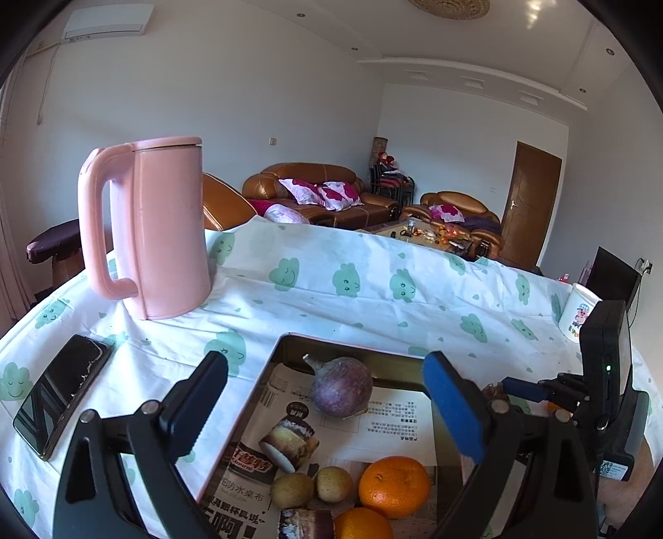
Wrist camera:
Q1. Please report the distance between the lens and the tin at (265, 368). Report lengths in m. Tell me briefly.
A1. Looks like 0.18 m.

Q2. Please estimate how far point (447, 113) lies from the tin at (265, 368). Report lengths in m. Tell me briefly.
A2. About 4.89 m.

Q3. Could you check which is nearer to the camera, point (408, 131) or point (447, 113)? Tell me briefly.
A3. Closer: point (447, 113)

